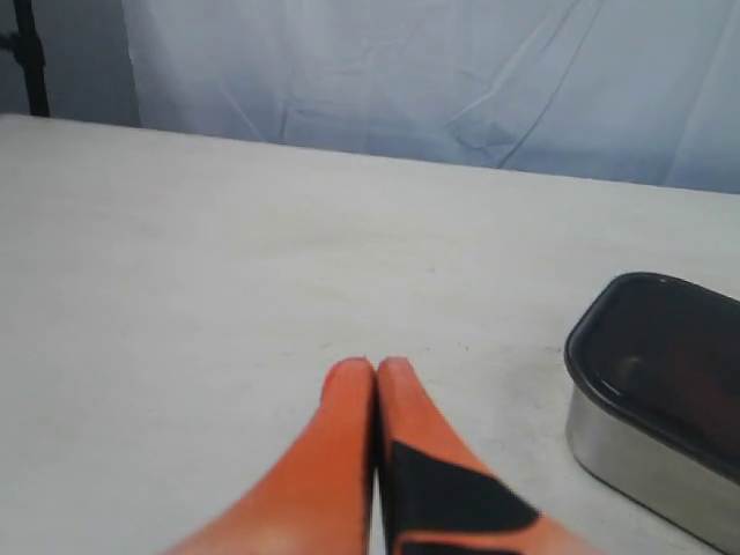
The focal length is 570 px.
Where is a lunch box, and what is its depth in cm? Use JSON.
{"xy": [630, 457], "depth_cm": 29.5}
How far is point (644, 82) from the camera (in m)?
0.70
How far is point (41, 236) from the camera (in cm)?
47.7
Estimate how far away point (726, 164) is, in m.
0.76
